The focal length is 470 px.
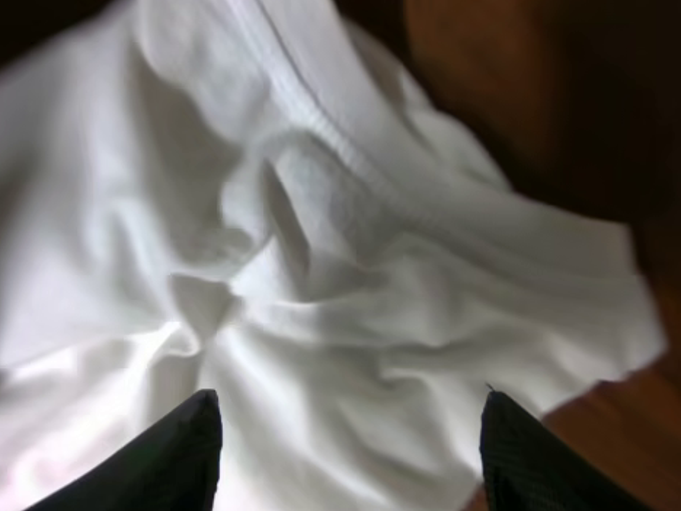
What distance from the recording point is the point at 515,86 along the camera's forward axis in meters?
0.154

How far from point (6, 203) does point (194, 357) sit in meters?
0.078

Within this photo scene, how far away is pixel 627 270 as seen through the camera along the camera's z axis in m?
0.163

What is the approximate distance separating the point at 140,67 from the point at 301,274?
0.082 metres

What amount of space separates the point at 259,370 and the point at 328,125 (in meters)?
0.082

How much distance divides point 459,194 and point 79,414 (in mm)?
145

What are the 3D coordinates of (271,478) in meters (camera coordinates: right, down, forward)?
(-0.023, 0.074, 0.157)

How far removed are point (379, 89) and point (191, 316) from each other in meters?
0.095

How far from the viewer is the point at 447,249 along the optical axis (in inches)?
6.32

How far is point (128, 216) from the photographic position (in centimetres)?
14.7

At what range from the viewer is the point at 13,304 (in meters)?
0.151

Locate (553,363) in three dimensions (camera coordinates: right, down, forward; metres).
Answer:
(0.076, 0.039, 0.167)

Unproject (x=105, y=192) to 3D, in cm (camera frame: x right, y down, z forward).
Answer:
(-7.3, -1.9, 14.7)

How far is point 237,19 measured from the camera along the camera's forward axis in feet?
0.481

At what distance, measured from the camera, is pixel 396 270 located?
157mm

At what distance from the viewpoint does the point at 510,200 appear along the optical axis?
0.521 feet

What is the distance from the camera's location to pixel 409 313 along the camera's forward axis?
0.510ft
